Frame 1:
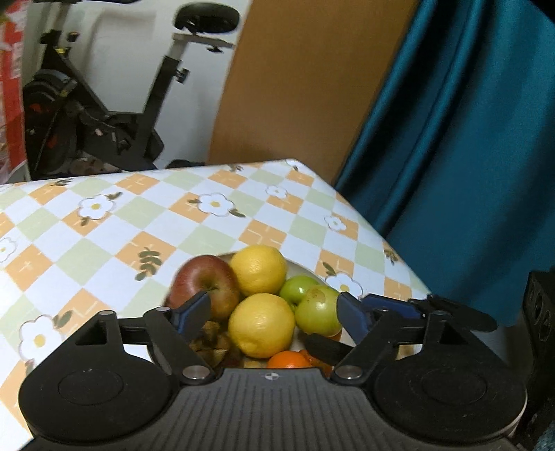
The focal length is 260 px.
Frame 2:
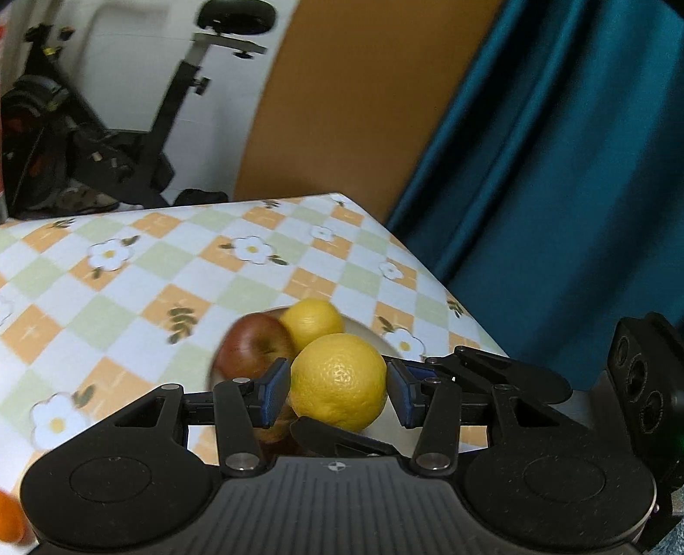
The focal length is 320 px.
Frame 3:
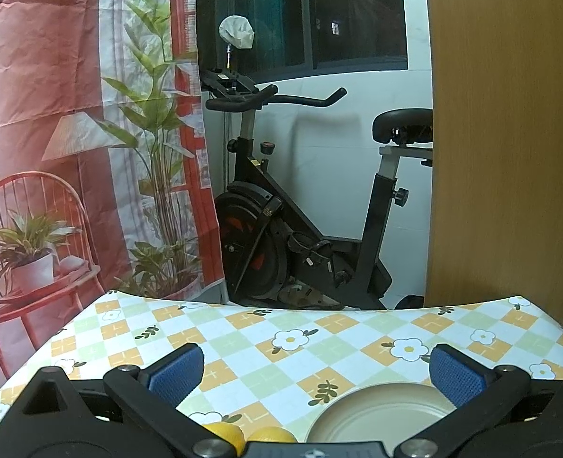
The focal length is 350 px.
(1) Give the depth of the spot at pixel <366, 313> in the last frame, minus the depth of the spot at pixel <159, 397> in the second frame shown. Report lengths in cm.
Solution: 50.3 centimetres
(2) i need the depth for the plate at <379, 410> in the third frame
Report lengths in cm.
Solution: 35.8 centimetres
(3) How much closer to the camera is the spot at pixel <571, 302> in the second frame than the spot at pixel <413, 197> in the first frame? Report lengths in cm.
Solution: 6.6 centimetres
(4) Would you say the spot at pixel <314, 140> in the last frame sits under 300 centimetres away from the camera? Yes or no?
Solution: yes
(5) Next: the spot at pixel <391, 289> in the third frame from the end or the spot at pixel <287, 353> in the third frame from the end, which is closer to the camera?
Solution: the spot at pixel <287, 353> in the third frame from the end
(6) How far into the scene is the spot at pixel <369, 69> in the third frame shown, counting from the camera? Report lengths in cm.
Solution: 123.9 centimetres
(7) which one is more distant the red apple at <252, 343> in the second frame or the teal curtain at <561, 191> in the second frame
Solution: the teal curtain
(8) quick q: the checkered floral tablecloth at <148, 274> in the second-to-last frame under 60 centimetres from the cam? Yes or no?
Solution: yes
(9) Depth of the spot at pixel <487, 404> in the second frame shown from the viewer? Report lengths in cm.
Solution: 9.0 centimetres
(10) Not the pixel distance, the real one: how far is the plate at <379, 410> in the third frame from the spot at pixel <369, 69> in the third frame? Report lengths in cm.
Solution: 122.7 centimetres
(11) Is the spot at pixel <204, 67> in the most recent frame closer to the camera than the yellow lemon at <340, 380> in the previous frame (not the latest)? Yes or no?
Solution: no
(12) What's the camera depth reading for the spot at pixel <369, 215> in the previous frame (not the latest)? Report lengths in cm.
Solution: 67.1 centimetres
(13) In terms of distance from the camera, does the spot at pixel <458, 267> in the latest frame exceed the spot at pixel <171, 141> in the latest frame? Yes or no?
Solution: no
